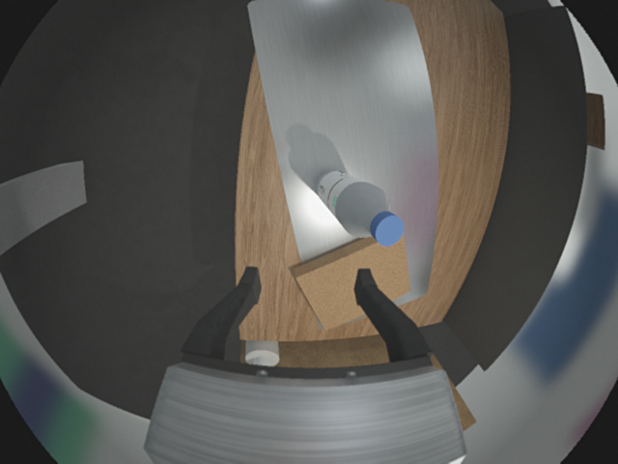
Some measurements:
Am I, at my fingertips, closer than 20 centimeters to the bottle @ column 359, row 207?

yes

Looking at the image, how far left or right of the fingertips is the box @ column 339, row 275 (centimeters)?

5.6 centimeters to the right

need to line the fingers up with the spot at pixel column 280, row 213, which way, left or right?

left

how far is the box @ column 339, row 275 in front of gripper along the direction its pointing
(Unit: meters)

0.188 meters

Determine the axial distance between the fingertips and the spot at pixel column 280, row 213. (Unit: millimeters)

220 millimeters

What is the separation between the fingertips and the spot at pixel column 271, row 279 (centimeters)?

28.7 centimeters

